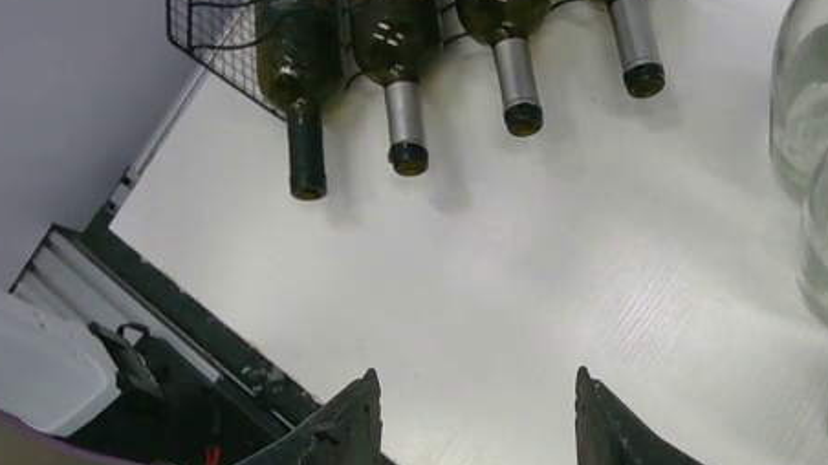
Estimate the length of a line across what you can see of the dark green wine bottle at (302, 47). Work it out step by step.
Real size ≈ 6.7 cm
Endpoints: (257, 51), (338, 45)
Apparent size = √((338 - 257)² + (51 - 45)²) = 81 px
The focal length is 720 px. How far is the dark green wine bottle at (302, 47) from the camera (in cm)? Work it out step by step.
Distance from the camera = focal length · real size / apparent size = 720 · 6.7 / 81 = 59.6 cm
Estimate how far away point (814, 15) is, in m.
0.342
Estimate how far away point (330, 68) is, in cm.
59.5
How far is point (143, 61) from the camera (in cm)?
71.6
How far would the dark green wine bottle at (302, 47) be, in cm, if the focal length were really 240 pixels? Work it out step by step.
Distance from the camera = focal length · real size / apparent size = 240 · 6.7 / 81 = 19.9 cm
